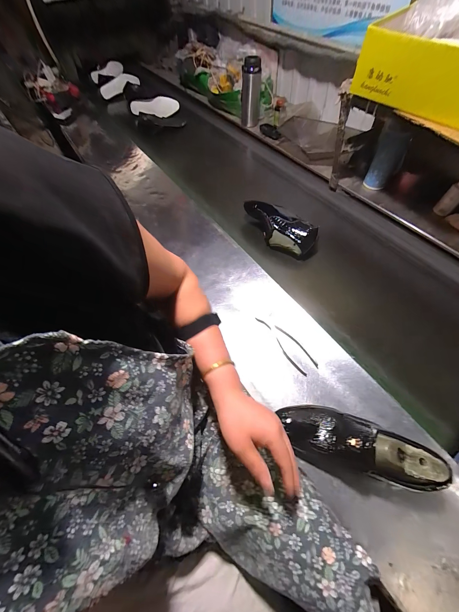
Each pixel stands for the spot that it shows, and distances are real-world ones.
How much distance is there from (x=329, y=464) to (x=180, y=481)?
0.255m

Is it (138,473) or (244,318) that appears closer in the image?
(138,473)

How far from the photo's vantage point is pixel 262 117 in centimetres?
119.5

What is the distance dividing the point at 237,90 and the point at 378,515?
1.465m

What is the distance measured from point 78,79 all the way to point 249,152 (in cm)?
117.8

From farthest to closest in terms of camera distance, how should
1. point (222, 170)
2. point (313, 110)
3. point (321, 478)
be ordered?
point (222, 170)
point (313, 110)
point (321, 478)

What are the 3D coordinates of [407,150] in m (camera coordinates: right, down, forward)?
(0.567, -0.498, 0.774)

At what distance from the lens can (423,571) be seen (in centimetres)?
35.7

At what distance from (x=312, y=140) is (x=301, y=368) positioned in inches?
38.52

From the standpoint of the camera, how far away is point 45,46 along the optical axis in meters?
1.267

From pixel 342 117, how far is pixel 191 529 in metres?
1.060

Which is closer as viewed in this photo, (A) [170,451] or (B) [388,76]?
(A) [170,451]

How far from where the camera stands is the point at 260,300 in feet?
1.991

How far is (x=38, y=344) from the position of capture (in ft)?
0.487

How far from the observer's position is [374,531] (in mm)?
378

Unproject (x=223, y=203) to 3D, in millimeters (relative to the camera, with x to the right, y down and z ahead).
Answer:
(-29, -521, 1227)

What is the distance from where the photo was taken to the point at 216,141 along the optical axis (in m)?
1.170

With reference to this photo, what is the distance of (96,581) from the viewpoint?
20.5cm

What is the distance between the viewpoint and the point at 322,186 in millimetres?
914

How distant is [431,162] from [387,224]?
0.252m

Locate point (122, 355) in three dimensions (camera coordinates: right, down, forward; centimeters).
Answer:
(-9.3, 4.3, 21.0)

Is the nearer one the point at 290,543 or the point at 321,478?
the point at 290,543

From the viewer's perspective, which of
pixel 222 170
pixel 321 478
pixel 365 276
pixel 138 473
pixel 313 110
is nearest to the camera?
pixel 138 473
